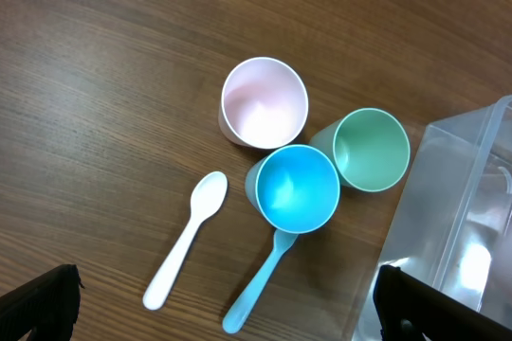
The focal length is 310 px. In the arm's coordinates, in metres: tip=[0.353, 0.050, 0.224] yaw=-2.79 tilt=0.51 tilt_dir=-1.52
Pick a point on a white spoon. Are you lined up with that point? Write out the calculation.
White spoon: pixel (186, 241)
Going straight down, the gripper lands at: (191, 209)
Error right in the image: about -0.006 m
Error up in the image: about -0.033 m
Image right, in the arm's axes = (cos(yaw), sin(yaw)) = (cos(-2.79), sin(-2.79)) = (-0.939, -0.344)
Image up, in the arm's axes = (-sin(yaw), cos(yaw)) = (0.344, -0.939)
Move = error right * image right + error up * image up = -0.006 * (-0.939, -0.344) + (-0.033) * (0.344, -0.939) = (-0.006, 0.033) m
Goal = tip + move = (0.353, 0.050) + (-0.006, 0.033) = (0.347, 0.083) m
Length of the move = sqrt((-0.006)^2 + 0.033^2) = 0.034 m
Lined up (within 0.02 m)? 0.034 >= 0.02, so no
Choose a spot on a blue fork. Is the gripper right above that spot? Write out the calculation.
Blue fork: pixel (256, 278)
Going straight down, the gripper lands at: (191, 209)
Error right in the image: about 0.072 m
Error up in the image: about -0.076 m
Image right, in the arm's axes = (cos(yaw), sin(yaw)) = (cos(-2.79), sin(-2.79)) = (-0.939, -0.344)
Image up, in the arm's axes = (-sin(yaw), cos(yaw)) = (0.344, -0.939)
Move = error right * image right + error up * image up = 0.072 * (-0.939, -0.344) + (-0.076) * (0.344, -0.939) = (-0.094, 0.047) m
Goal = tip + move = (0.353, 0.050) + (-0.094, 0.047) = (0.259, 0.097) m
Length of the move = sqrt((-0.094)^2 + 0.047^2) = 0.105 m
Lined up (within 0.02 m)? 0.105 >= 0.02, so no
